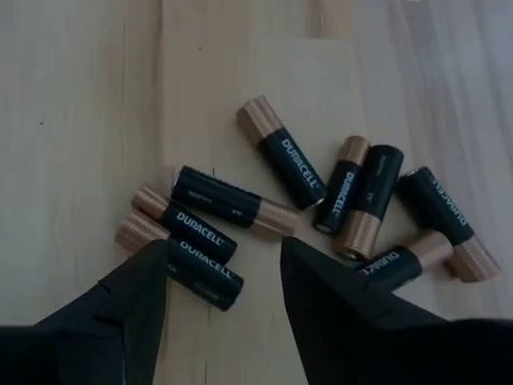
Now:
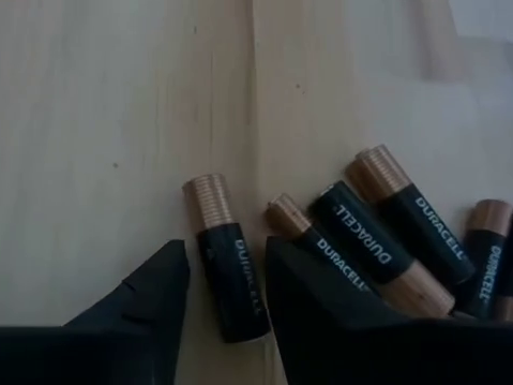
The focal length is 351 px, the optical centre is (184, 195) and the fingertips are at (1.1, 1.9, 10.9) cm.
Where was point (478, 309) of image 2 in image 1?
[332, 221]
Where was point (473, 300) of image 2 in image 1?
[329, 214]
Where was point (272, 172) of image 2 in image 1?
[174, 128]
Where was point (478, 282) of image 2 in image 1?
[333, 200]
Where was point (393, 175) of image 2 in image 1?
[268, 120]
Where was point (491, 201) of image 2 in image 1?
[354, 137]
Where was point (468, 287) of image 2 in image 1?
[327, 205]
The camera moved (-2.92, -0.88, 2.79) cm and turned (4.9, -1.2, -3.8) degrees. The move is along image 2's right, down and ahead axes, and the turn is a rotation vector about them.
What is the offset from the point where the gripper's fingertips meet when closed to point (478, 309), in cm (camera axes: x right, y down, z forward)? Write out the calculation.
Match in image 1: (332, 221)
Lens distortion: small
With the camera's turn undone = (332, 221) rotated by (-4.9, 1.2, 3.8) degrees = (339, 262)
Disparity in x = 339 - 478 = -139 px
Pixels from centre = 339 - 184 = 155 px
Depth = (focal length * move right - pixels from centre * move ahead) / disparity = (351 * (-2.92) - 155 * 2.79) / (-139) = (-1024.92 - 432.45) / (-139) = -1457.37 / (-139) = 10.5 cm
Right of the camera = (x - centre x) * depth / focal length = (478 - 184) * 10.5 / 351 = 8.8 cm
Down from the camera = (y - centre y) * depth / focal length = (309 - 195) * 10.5 / 351 = 3.4 cm
Offset = (right, down, depth) - fingertips = (8.8, 3.4, 10.5) - (1.1, 1.9, 10.9) = (7.7, 1.5, -0.4) cm
Between the fingers? no
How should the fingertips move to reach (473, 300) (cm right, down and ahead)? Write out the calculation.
Match in image 1: (329, 214)
Lens distortion: small
With the camera's turn undone = (329, 214) rotated by (-4.9, 1.2, 3.8) degrees = (337, 255)
Disparity in x = 337 - 473 = -136 px
Pixels from centre = 337 - 184 = 153 px
Depth = (focal length * move right - pixels from centre * move ahead) / disparity = (351 * (-2.92) - 153 * 2.79) / (-136) = (-1024.92 - 426.87) / (-136) = -1451.79 / (-136) = 10.7 cm
Right of the camera = (x - centre x) * depth / focal length = (473 - 184) * 10.7 / 351 = 8.8 cm
Down from the camera = (y - centre y) * depth / focal length = (300 - 195) * 10.7 / 351 = 3.2 cm
Offset = (right, down, depth) - fingertips = (8.8, 3.2, 10.7) - (1.1, 1.9, 10.9) = (7.7, 1.3, -0.2) cm
Between the fingers? no
